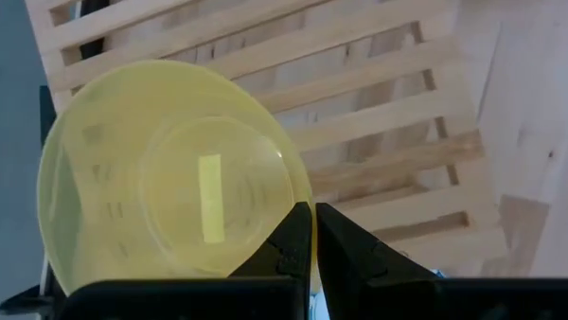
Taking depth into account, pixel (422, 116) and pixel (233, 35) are 0.129 meters apart.
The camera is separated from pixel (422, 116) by 0.178 meters.
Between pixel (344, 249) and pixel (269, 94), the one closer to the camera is pixel (344, 249).
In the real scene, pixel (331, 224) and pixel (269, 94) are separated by 0.124 meters, point to point.
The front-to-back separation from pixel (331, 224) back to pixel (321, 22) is 0.101 meters.
